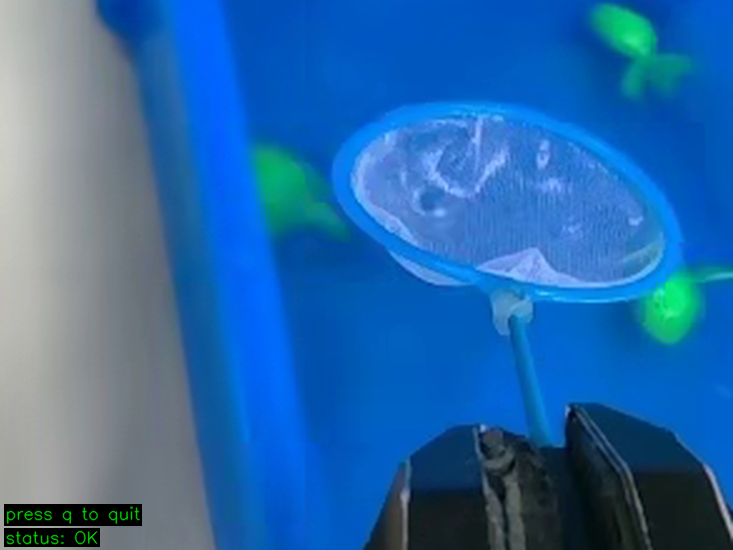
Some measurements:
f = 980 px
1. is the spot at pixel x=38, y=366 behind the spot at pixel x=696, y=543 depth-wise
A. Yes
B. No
A
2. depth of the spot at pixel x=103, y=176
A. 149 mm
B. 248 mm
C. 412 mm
B
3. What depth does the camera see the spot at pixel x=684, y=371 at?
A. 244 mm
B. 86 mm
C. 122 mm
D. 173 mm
A
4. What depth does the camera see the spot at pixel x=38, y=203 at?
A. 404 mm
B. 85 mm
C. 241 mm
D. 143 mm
C
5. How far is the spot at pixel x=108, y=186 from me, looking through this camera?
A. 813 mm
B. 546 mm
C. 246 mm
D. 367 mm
C
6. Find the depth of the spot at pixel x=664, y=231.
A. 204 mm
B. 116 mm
A
